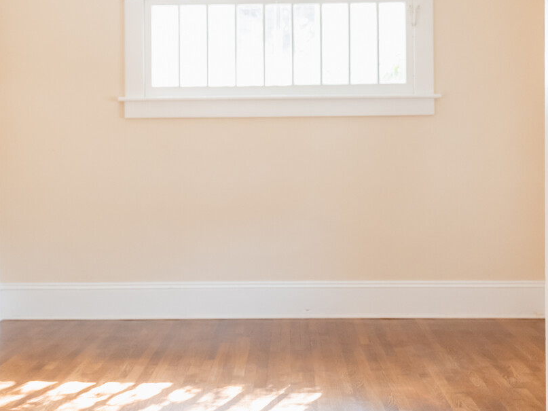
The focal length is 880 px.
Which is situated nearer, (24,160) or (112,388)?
(112,388)

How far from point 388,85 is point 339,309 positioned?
4.67 feet

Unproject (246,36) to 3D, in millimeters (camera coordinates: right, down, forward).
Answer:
(-174, -1058, 5455)

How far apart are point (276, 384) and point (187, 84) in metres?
2.24

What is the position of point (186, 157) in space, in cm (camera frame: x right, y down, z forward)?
(-55, -30, 549)

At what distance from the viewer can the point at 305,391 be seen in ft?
12.6

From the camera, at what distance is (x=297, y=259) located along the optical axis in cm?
553

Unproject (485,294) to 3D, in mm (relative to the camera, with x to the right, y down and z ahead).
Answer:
(1308, 546, 5526)

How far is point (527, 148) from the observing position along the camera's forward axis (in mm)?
5510

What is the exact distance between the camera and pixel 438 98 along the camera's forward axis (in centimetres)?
546

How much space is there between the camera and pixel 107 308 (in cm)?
554

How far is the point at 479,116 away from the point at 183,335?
2247 mm

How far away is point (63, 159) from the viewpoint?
5.49 meters

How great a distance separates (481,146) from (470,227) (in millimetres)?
512

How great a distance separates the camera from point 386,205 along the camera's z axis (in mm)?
5505

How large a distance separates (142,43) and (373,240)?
189 centimetres

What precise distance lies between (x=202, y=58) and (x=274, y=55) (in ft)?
1.48

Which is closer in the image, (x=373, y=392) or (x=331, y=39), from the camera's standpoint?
(x=373, y=392)

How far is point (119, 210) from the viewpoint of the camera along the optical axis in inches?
217

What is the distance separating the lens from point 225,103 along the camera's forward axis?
5.45 meters

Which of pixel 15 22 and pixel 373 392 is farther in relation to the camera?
pixel 15 22
